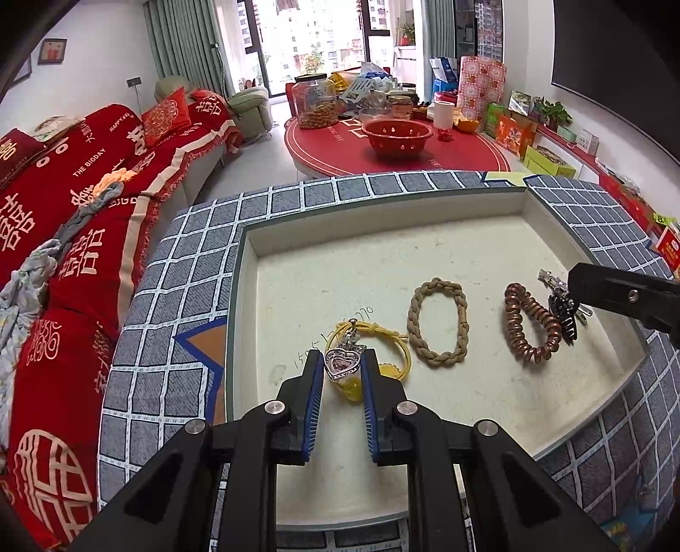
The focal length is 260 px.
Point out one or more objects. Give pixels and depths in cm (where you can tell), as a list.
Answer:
- cream tray (425, 238): 22.2 cm
- red sofa (64, 212)
- yellow cord bracelet (383, 340)
- copper spiral hair tie (529, 327)
- silver heart pendant (342, 363): 13.3 cm
- round red table (333, 152): 65.4 cm

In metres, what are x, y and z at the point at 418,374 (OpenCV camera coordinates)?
(0.046, 0.051, 0.148)

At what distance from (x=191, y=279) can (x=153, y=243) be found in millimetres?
788

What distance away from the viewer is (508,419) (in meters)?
0.121

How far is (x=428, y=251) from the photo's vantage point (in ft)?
0.694

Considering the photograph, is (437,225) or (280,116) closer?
(437,225)

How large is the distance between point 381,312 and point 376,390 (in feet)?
0.316

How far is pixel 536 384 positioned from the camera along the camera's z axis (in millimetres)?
130

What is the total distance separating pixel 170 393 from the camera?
0.155 meters

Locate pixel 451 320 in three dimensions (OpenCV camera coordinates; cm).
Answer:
(7.4, 2.1, 16.8)

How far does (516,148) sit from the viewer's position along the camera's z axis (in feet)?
5.060

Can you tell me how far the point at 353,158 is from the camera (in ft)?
2.020

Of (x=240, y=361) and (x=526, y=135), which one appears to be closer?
(x=240, y=361)

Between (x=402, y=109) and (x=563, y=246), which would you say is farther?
(x=402, y=109)

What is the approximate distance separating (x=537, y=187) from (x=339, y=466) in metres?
0.408

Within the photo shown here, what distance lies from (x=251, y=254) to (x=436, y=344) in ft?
0.528

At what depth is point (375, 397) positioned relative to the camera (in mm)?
83

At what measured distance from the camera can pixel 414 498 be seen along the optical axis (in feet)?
0.139
